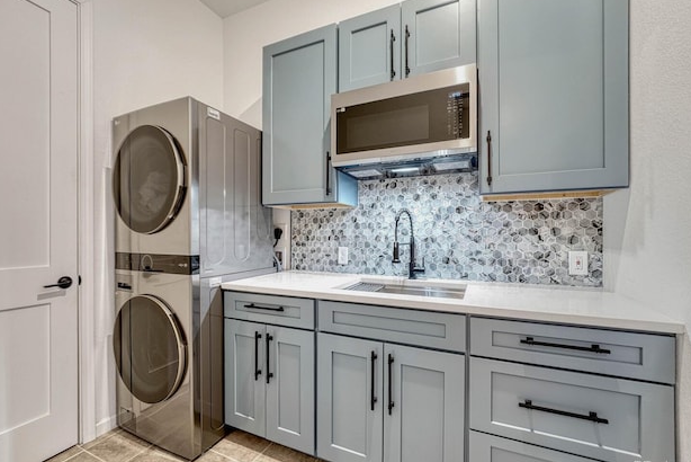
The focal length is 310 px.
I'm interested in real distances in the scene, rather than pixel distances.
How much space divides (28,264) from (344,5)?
2533mm

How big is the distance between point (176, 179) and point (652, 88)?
2.10 metres

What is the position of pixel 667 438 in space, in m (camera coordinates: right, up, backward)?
(1.02, -0.66, -0.96)

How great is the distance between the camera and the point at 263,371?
1689 mm

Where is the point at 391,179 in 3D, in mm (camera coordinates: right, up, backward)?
(307, 344, -2061)

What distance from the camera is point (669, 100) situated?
40.3 inches

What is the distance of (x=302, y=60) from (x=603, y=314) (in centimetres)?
202

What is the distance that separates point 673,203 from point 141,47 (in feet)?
9.75

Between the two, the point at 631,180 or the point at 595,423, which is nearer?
the point at 595,423

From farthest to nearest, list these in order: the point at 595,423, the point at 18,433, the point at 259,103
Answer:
the point at 259,103, the point at 18,433, the point at 595,423

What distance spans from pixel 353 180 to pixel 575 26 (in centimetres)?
133

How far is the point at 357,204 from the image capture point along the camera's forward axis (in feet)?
7.09

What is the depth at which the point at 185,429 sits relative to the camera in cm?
164

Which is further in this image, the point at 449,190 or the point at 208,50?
the point at 208,50

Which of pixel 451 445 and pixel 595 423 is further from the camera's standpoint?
pixel 451 445

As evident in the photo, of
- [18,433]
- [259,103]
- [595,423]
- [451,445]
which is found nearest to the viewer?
[595,423]

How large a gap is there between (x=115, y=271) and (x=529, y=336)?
2.28 m

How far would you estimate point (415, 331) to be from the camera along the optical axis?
132 centimetres

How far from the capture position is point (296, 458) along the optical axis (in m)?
1.67

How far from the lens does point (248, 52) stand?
2667mm

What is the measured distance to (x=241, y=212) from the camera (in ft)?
6.55

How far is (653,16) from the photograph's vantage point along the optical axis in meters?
1.11

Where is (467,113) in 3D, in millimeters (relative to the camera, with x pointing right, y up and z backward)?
(568, 546, -1427)
